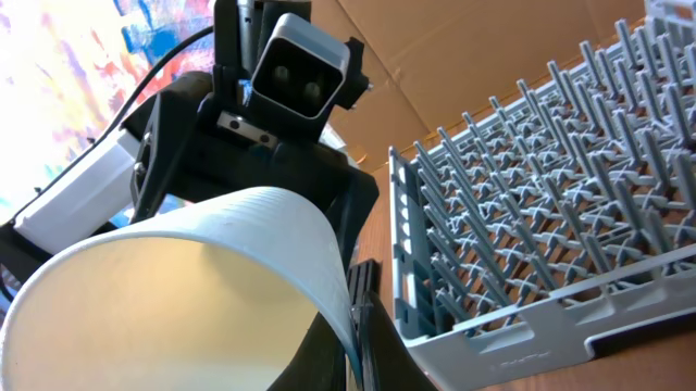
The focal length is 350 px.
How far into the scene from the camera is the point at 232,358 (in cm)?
11.9

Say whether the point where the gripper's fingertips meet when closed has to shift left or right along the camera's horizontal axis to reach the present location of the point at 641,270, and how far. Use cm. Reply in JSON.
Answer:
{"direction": "right", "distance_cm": 23.6}

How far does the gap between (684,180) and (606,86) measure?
0.930 ft

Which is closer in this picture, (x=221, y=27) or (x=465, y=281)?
(x=221, y=27)

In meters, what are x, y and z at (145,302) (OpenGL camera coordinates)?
(-0.062, -0.034, -0.108)

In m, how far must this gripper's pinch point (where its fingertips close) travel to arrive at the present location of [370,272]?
0.55

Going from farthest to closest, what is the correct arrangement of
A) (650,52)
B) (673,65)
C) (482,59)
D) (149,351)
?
(482,59) > (650,52) > (673,65) > (149,351)

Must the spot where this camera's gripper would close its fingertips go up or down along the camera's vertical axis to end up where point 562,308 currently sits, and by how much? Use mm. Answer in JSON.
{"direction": "down", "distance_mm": 68}

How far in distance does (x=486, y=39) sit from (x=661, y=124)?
361 millimetres

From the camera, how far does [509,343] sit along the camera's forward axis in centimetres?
34.6

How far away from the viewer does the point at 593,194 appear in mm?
450

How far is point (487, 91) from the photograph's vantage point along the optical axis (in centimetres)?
77.8

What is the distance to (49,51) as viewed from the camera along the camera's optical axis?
0.91m

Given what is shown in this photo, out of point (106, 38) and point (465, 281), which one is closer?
point (465, 281)

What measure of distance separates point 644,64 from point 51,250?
805mm

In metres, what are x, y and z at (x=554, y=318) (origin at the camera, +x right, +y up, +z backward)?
(0.191, -0.114, -0.320)

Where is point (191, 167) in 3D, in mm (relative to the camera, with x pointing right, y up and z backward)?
(-96, 16, -221)

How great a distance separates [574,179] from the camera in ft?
1.65

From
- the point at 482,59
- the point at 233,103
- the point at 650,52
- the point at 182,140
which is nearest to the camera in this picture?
the point at 182,140

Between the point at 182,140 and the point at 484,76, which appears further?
the point at 484,76

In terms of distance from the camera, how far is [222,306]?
0.421ft

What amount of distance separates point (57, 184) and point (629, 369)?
0.55 meters

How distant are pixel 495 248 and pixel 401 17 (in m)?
0.49

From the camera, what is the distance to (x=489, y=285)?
15.60 inches

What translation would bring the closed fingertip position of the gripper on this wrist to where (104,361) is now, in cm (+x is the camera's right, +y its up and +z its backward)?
(-6.5, -1.1, -0.1)

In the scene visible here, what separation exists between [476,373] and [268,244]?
0.39 m

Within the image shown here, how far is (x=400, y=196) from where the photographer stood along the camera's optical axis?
62.3cm
